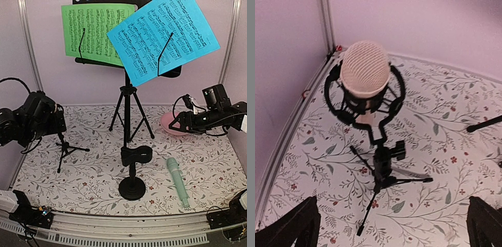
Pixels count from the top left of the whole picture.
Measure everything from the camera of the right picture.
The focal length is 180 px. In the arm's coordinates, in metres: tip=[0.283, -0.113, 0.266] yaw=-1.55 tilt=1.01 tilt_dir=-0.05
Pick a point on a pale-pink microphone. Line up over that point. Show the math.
Pale-pink microphone: pixel (364, 68)
Spot straight below the gripper: (379, 217)
Error right in the image ≈ -0.025 m
Error up in the image ≈ 0.111 m
Image right, in the arm's axes = (cos(yaw), sin(yaw)) = (cos(-1.55), sin(-1.55)) = (0.021, -1.000)
Image up, in the arm's axes = (-sin(yaw), cos(yaw)) = (1.000, 0.021)
Move = error right * image right + error up * image up = -0.025 * (0.021, -1.000) + 0.111 * (1.000, 0.021) = (0.110, 0.027) m
Goal = tip + move = (0.283, -0.113) + (0.110, 0.027) = (0.393, -0.086) m
Distance to move = sqrt(0.110^2 + 0.027^2) = 0.113 m
Lined up before moving (within 0.02 m)? 0.113 >= 0.02, so no
